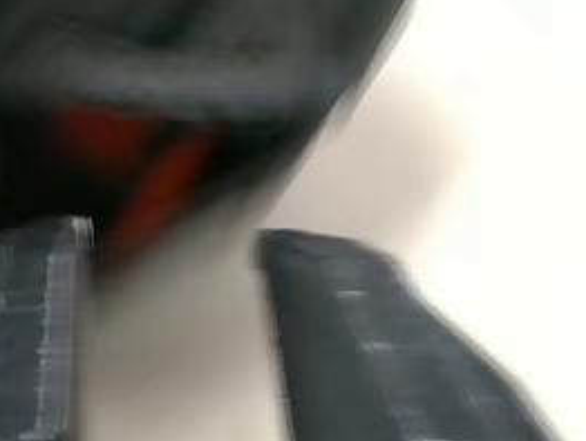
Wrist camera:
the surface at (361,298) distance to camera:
9 cm.
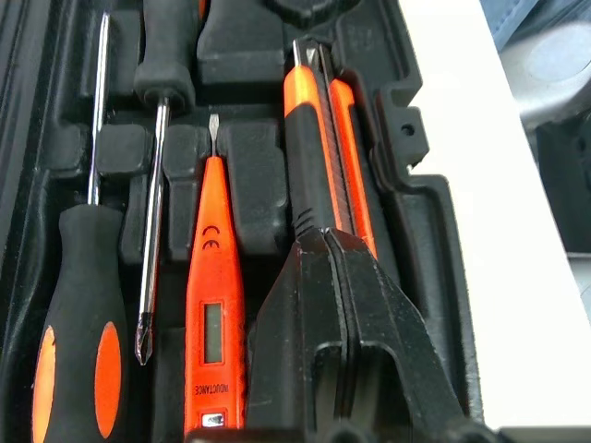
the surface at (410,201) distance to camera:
12 cm.
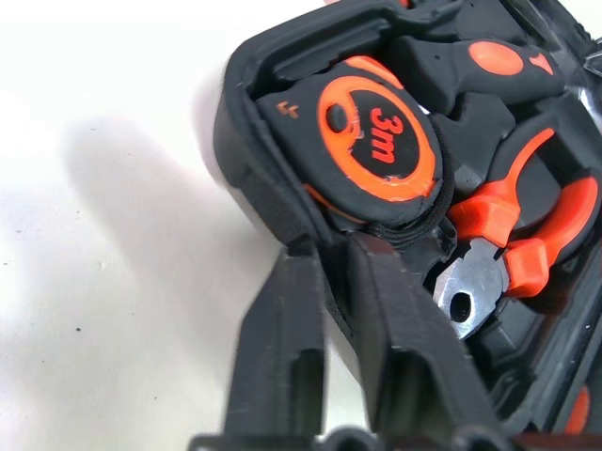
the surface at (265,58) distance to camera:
10 cm.
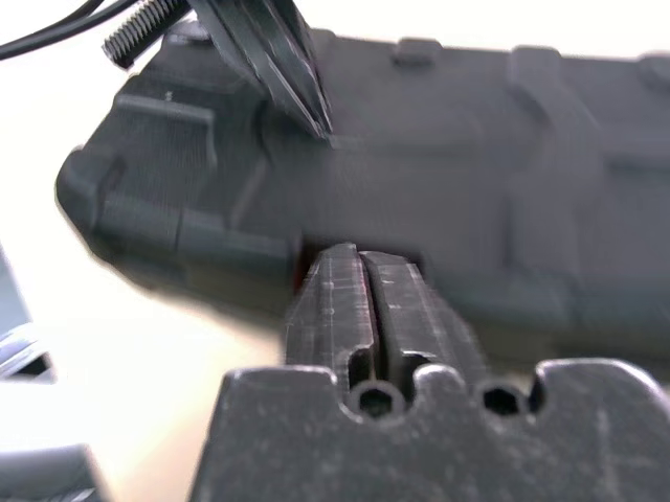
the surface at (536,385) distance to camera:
6 cm.
